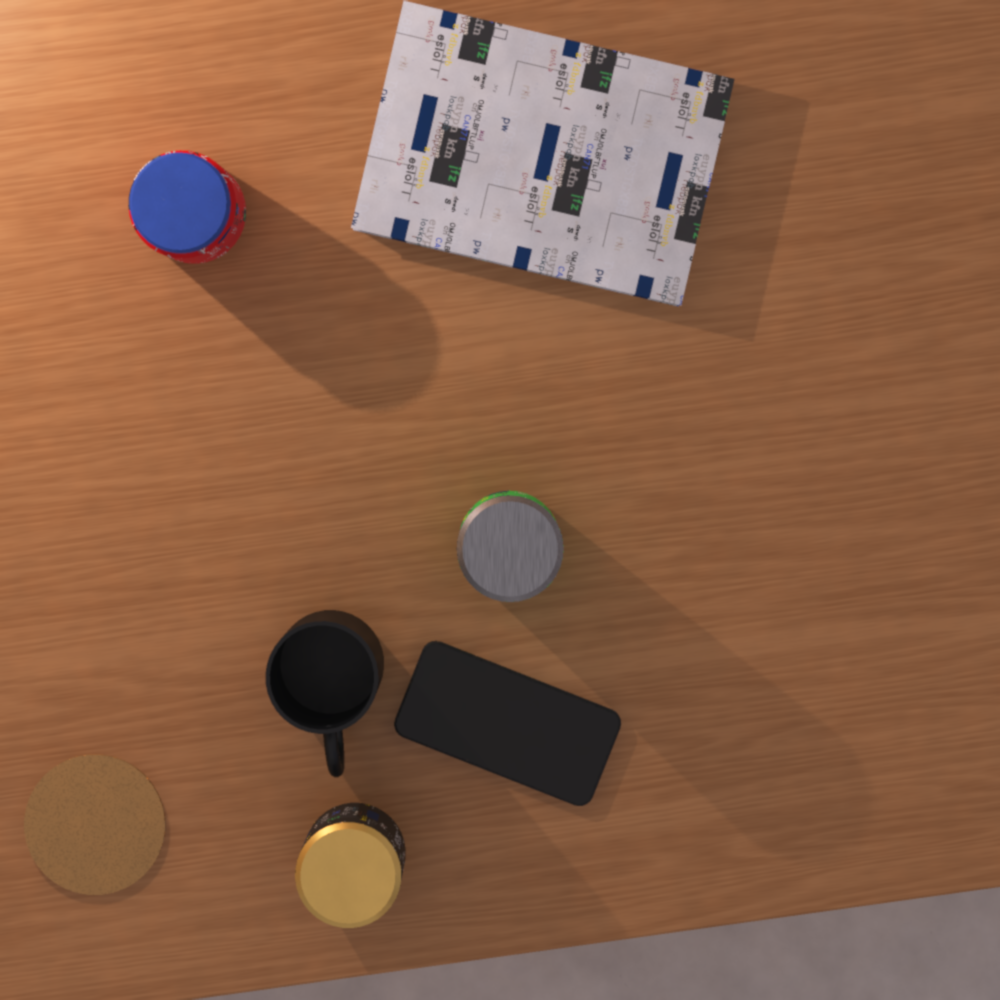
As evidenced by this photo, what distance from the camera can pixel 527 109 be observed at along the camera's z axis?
7.046 ft

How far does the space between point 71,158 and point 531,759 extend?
549 mm

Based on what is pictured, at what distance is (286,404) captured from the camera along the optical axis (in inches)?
85.96

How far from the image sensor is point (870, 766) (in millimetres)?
2193

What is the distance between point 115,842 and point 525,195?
557mm

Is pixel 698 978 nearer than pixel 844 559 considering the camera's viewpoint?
No

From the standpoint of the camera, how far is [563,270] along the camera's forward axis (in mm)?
2152

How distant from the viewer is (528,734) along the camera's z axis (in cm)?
218.4

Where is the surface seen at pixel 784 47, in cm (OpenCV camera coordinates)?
(20.6, -32.8, 217.5)

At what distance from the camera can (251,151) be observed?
217.7cm

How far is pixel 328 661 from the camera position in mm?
2186

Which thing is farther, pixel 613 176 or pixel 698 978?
pixel 698 978

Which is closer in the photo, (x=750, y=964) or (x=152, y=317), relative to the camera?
(x=152, y=317)

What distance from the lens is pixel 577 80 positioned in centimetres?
214.7

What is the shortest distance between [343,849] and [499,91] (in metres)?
0.55

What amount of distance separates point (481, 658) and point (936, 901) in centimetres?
80.4

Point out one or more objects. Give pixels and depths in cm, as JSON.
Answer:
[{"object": "phone", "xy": [507, 723], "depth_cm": 218.4}, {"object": "jar", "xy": [187, 207], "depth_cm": 206.9}]

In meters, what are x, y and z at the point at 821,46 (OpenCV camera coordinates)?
(0.233, -0.329, 2.175)
